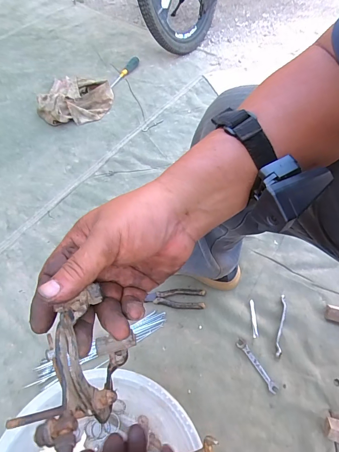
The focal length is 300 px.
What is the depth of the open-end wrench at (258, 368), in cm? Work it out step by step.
Opposite edges: (238, 339), (276, 392)
Real span across the line of sight ≈ 13.7 cm
Span in pixels = √((276 − 238)² + (392 − 339)²) = 65 px
Distance = focal length × real span / span in pixels = 300 × 13.7 / 65 = 63.2 cm
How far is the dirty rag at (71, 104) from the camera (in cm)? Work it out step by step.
Opposite edges: (37, 101), (114, 98)
Real span across the line of sight ≈ 27.7 cm
Span in pixels = √((114 − 37)² + (101 − 98)²) = 77 px
Distance = focal length × real span / span in pixels = 300 × 27.7 / 77 = 107.9 cm
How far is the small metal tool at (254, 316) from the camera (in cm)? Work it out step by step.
Opposite edges: (251, 299), (256, 338)
Real span across the line of sight ≈ 8.9 cm
Span in pixels = √((256 − 251)² + (338 − 299)²) = 39 px
Distance = focal length × real span / span in pixels = 300 × 8.9 / 39 = 68.5 cm
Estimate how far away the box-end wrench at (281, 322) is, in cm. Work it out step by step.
Opposite edges: (284, 294), (277, 358)
Real span across the line of sight ≈ 14.1 cm
Span in pixels = √((284 − 277)² + (358 − 294)²) = 64 px
Distance = focal length × real span / span in pixels = 300 × 14.1 / 64 = 66.1 cm
